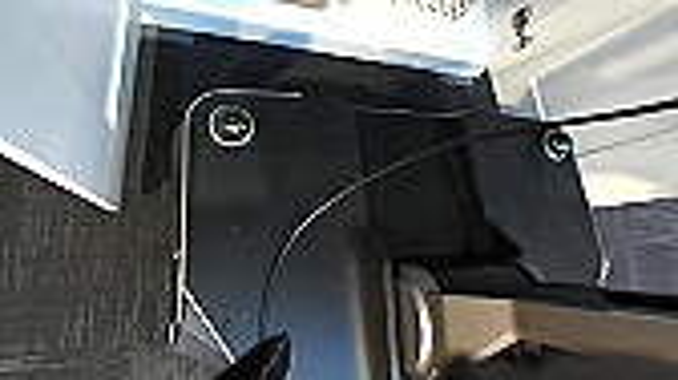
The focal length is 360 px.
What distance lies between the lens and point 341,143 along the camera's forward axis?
19.48 inches

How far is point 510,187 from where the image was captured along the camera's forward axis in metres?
0.575

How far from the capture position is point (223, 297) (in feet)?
1.279

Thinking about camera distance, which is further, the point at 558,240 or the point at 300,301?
the point at 558,240

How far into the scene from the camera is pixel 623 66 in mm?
583

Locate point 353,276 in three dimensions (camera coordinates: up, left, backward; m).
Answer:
(-0.094, -0.023, -0.442)

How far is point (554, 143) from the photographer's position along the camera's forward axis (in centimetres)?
61.9

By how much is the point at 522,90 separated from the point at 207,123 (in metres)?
0.655

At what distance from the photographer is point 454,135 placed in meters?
0.599

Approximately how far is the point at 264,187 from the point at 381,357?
0.241 metres

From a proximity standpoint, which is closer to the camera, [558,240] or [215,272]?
[215,272]

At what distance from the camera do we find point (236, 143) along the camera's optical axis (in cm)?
43.6

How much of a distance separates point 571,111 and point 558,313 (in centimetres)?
56.4

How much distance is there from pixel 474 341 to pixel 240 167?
12.23 inches

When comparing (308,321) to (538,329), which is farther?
(308,321)

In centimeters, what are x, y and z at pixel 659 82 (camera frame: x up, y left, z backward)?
(17.5, -48.8, -53.9)

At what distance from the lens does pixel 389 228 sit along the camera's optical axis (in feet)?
1.669
